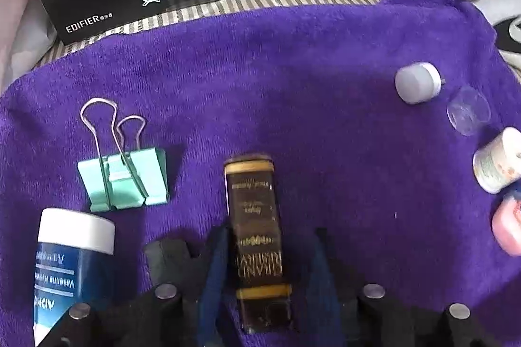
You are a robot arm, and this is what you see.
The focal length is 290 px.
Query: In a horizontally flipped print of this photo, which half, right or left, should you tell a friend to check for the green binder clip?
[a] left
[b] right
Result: [b] right
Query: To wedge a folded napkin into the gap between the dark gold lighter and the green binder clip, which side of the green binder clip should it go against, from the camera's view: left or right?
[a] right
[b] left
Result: [a] right
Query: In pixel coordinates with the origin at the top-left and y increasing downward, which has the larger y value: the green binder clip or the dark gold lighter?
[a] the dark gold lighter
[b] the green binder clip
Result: [a] the dark gold lighter
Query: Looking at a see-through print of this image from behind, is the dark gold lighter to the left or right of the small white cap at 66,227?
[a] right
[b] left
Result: [b] left
